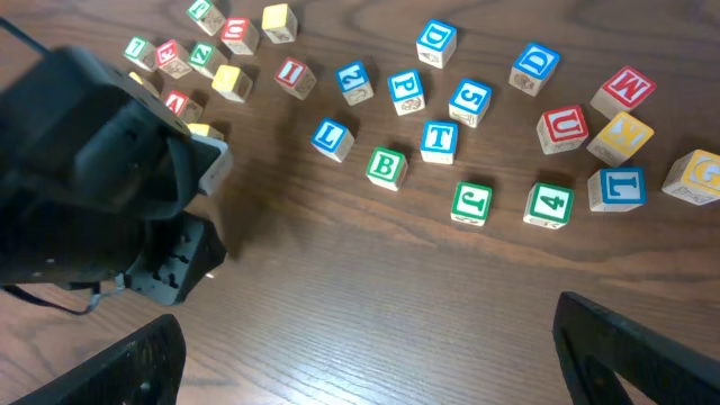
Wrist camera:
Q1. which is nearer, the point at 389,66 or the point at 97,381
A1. point at 97,381

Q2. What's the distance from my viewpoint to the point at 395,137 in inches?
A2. 15.1

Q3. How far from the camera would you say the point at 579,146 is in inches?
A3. 13.1

